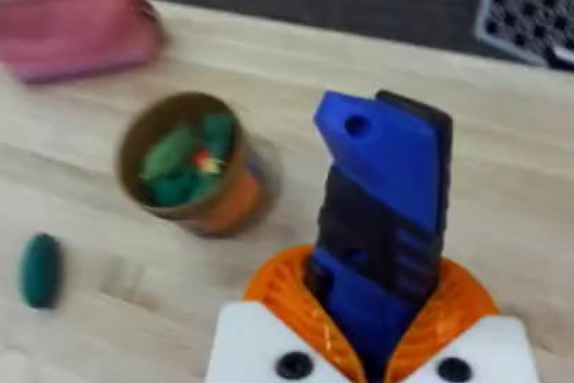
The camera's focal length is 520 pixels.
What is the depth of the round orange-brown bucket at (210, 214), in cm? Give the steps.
Real size ≈ 15.3 cm
Edges: (125, 132), (262, 187)
Apparent size = √((262 - 125)² + (187 - 132)²) = 148 px
Depth = focal length · real size / apparent size = 520 · 15.3 / 148 = 53.8 cm
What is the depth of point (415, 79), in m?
0.630
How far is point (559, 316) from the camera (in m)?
0.503
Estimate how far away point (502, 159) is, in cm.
57.4
